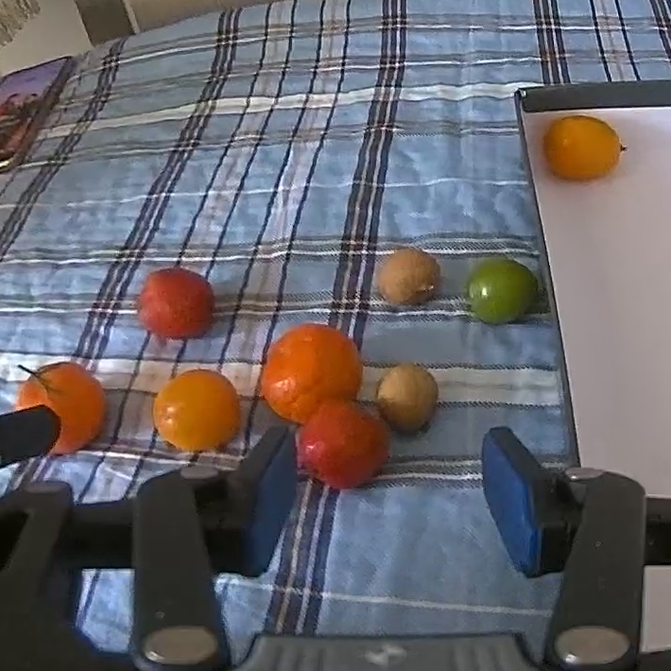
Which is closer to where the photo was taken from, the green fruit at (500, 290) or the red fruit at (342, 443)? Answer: the red fruit
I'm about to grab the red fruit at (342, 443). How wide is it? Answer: 2.9 cm
